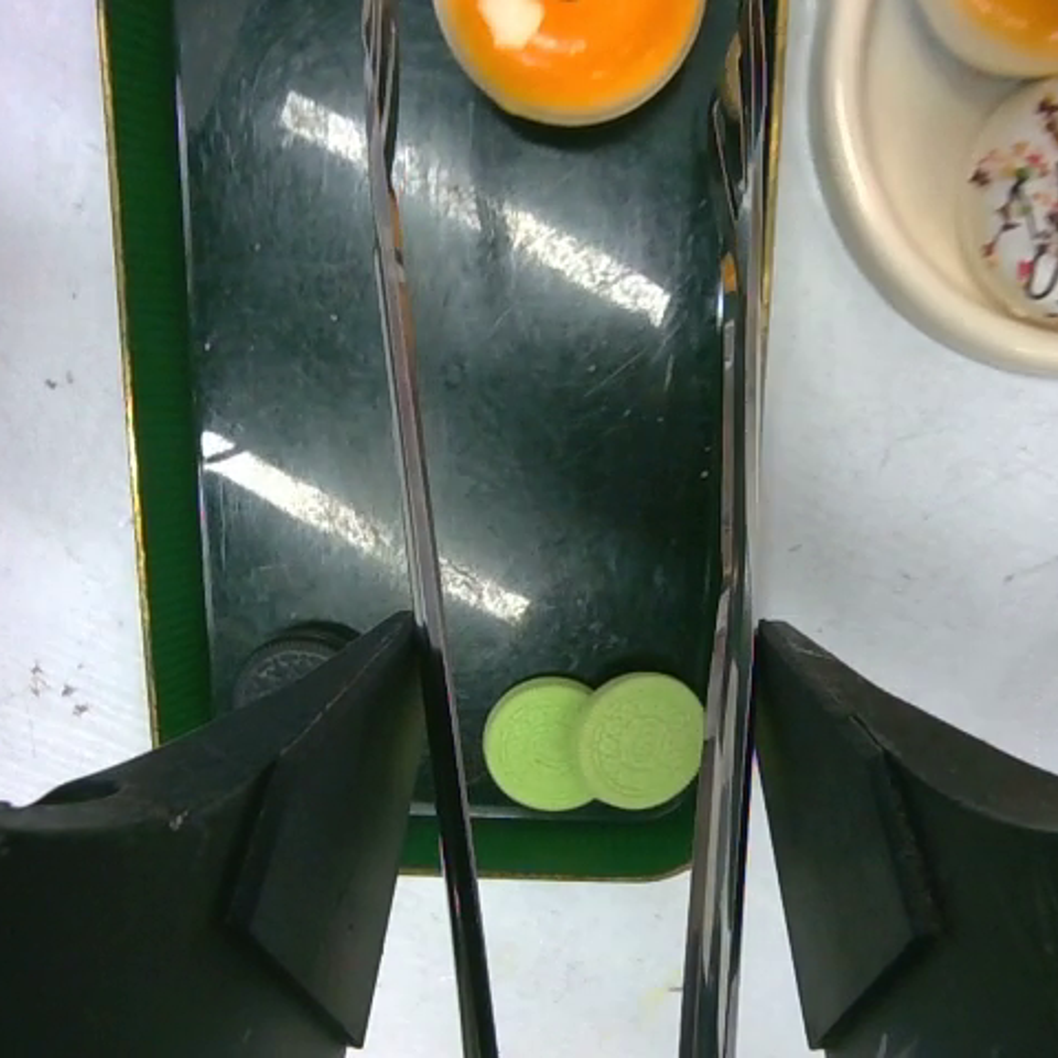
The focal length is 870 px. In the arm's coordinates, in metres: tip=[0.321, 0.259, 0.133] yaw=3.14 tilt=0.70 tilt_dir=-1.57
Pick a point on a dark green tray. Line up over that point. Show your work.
Dark green tray: at (558, 247)
Where the gripper would land: (598, 517)
Gap right in the picture: about -0.011 m
Gap up in the picture: about 0.082 m
Picture right, in the arm's axes = (cos(yaw), sin(yaw)) = (cos(3.14), sin(3.14)) = (-1.000, 0.002)
Picture up, in the arm's axes = (-sin(yaw), cos(yaw)) = (-0.002, -1.000)
Move = gap right * picture right + gap up * picture up = -0.011 * (-1.000, 0.002) + 0.082 * (-0.002, -1.000) = (0.011, -0.082) m
Goal = tip + move = (0.321, 0.259) + (0.011, -0.082) = (0.332, 0.177) m
Distance to move = sqrt(0.011^2 + (-0.082)^2) = 0.083 m
Lined up already (within 0.02 m)? 0.083 >= 0.02, so no
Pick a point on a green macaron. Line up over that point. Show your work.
Green macaron: at (642, 726)
Where the gripper would land: (598, 517)
Gap right in the picture: about 0.014 m
Gap up in the picture: about -0.063 m
Picture right, in the arm's axes = (cos(yaw), sin(yaw)) = (cos(3.14), sin(3.14)) = (-1.000, 0.002)
Picture up, in the arm's axes = (-sin(yaw), cos(yaw)) = (-0.002, -1.000)
Move = gap right * picture right + gap up * picture up = 0.014 * (-1.000, 0.002) + (-0.063) * (-0.002, -1.000) = (-0.014, 0.063) m
Goal = tip + move = (0.321, 0.259) + (-0.014, 0.063) = (0.307, 0.322) m
Distance to move = sqrt((-0.014)^2 + 0.063^2) = 0.065 m
Lined up already (within 0.02 m)? 0.065 >= 0.02, so no
